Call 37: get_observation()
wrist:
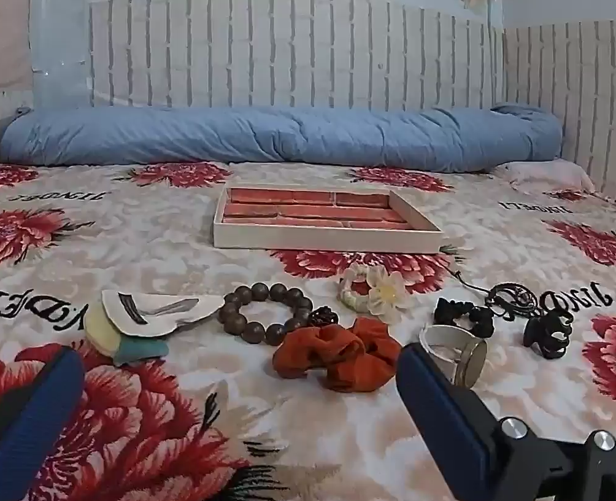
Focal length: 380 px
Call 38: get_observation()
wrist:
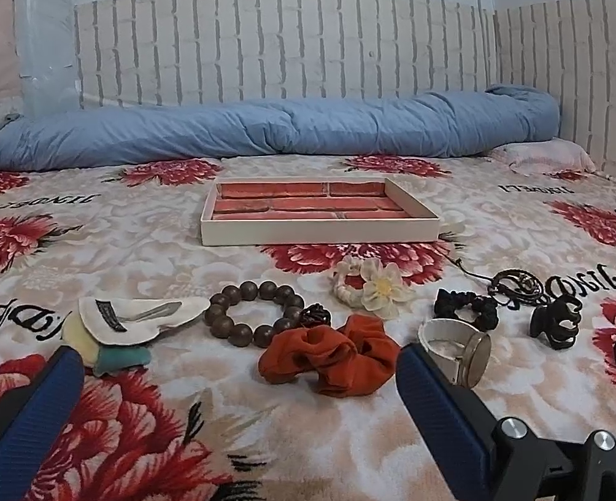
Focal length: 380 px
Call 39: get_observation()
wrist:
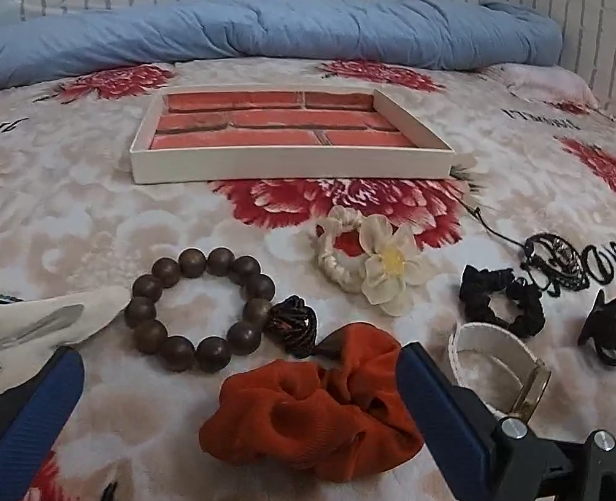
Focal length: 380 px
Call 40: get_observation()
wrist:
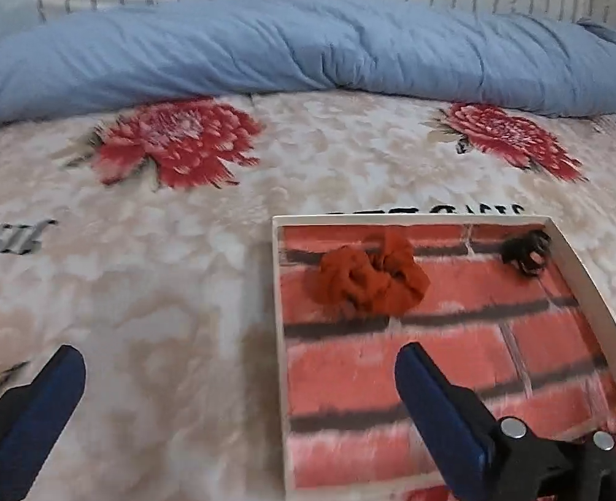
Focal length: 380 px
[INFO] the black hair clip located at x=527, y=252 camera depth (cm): 34.6
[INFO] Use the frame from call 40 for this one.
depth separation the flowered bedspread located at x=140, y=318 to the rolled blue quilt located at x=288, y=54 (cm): 30.1
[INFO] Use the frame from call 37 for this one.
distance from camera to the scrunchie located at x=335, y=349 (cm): 24.6
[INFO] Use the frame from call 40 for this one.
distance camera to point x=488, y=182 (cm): 47.2
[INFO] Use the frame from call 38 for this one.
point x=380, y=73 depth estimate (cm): 142.2
